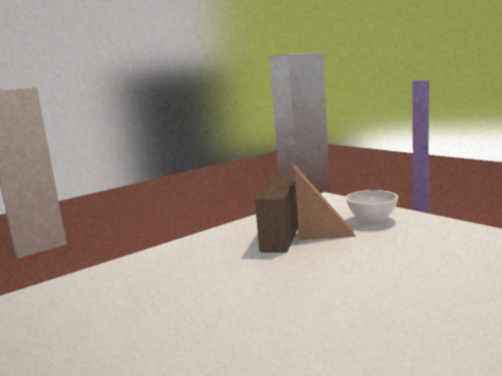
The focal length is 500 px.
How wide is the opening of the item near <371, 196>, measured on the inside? ~10.7 cm.
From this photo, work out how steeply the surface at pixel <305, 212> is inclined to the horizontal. ~90 degrees.
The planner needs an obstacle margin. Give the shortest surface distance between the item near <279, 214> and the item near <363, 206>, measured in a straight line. ~10.5 cm.
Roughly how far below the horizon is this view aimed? ~14 degrees.
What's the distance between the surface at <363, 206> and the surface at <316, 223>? ~11.5 cm.
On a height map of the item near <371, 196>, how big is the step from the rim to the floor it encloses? ~5.3 cm.
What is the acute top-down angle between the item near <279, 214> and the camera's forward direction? ~15 degrees.
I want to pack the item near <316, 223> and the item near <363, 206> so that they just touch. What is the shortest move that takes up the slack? ~3.3 cm.
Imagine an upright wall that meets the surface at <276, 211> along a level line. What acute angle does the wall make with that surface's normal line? ~90 degrees.
